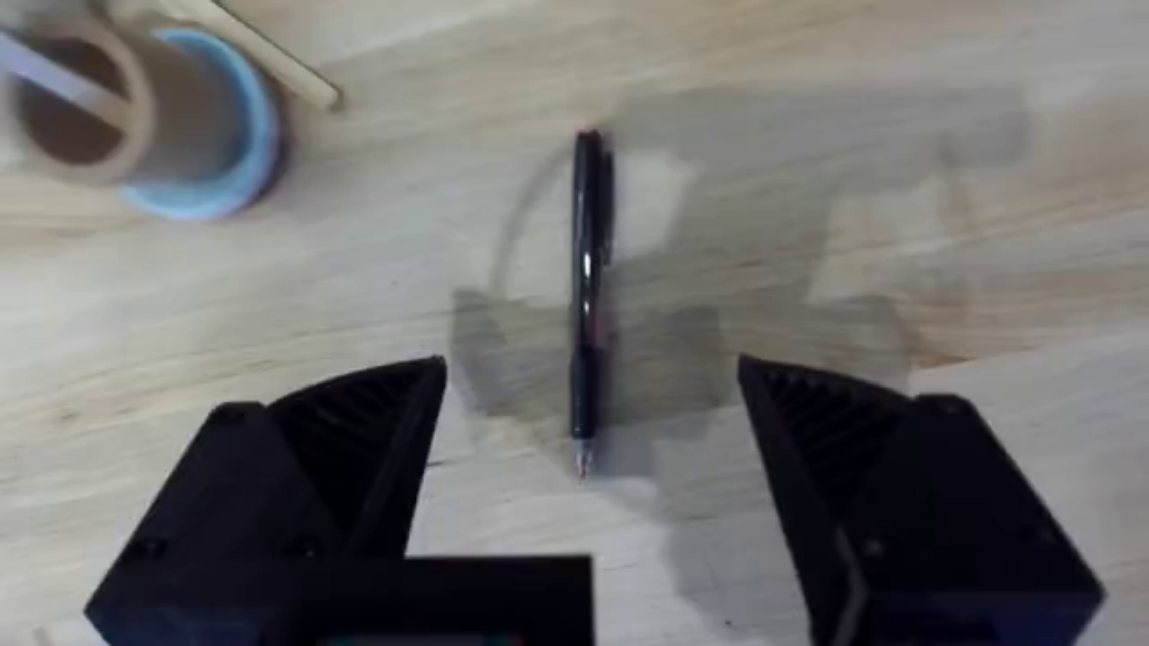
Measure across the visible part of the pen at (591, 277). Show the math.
Physical span ≈ 14.4 cm
Endpoints: (588, 474), (594, 132)
Span in pixels = √((594 − 588)² + (474 − 132)²) = 342 px
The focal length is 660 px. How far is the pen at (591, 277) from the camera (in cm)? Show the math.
Distance from the camera = focal length × physical span / span in pixels = 660 × 14.4 / 342 = 27.8 cm
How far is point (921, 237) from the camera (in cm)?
26.0
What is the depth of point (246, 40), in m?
0.284
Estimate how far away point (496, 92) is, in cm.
27.8
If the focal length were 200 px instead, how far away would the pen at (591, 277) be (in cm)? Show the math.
Distance from the camera = focal length × physical span / span in pixels = 200 × 14.4 / 342 = 8.4 cm
